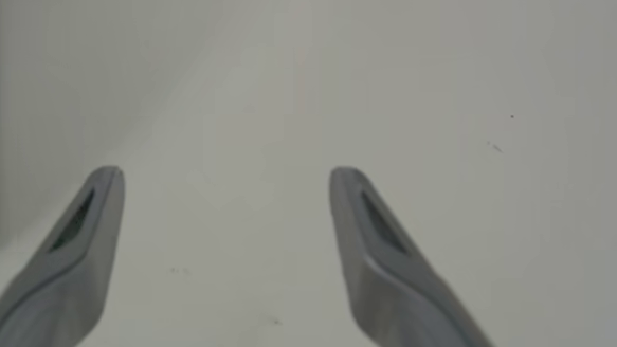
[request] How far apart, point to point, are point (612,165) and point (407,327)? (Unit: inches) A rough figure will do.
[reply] 26in
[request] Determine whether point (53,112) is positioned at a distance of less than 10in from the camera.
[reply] No
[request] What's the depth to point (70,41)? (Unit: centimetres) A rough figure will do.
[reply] 64cm
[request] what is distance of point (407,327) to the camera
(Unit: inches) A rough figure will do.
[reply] 3in
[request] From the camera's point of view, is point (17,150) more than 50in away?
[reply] No
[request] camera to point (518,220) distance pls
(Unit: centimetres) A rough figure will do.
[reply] 59cm
